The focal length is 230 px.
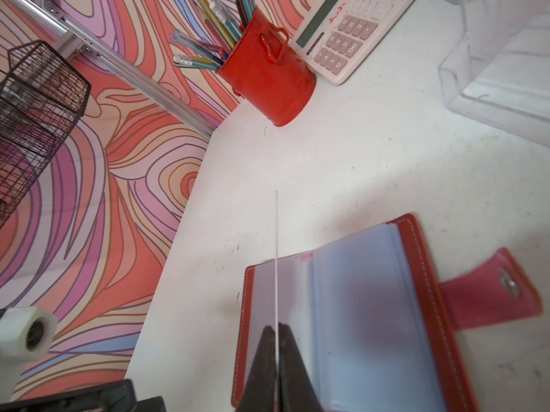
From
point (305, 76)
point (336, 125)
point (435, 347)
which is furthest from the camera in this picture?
point (305, 76)

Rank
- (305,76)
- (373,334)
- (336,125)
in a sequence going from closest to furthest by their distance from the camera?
(373,334) → (336,125) → (305,76)

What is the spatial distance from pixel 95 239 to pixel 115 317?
6.33 inches

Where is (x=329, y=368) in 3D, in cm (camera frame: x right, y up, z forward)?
(3.4, -9.5, 14.4)

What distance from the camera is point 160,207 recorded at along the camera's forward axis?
1.965ft

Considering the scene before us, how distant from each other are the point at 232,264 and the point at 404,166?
221 millimetres

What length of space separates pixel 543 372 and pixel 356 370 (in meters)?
0.076

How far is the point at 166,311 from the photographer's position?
39.9 centimetres

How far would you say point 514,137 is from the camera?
0.129m

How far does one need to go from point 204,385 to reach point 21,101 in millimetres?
597

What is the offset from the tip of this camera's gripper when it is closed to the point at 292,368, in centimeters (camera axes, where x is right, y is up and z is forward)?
(0.7, 0.5, -2.6)

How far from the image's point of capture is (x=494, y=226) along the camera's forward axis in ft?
0.393

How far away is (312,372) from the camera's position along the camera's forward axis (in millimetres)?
152

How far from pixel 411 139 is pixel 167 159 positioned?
0.625 metres

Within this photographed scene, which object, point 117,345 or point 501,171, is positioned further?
point 117,345

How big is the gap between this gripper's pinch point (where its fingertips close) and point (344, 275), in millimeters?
85

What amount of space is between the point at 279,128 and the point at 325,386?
12.31 inches

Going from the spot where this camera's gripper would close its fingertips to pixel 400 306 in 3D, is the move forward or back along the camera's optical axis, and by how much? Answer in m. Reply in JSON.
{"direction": "forward", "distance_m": 0.034}

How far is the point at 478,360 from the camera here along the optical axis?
104 millimetres

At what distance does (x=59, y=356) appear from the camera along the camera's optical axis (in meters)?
0.415

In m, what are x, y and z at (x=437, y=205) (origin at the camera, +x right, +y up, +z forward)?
(0.101, 0.000, 0.145)

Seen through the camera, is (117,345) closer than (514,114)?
No

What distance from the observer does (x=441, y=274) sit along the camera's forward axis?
0.128 m

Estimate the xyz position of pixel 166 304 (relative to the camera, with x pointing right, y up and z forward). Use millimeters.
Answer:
(-192, -164, 410)

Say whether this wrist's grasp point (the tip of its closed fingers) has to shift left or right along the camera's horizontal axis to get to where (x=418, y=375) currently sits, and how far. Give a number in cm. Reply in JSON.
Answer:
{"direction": "right", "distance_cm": 7.0}

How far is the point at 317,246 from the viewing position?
20.5 centimetres
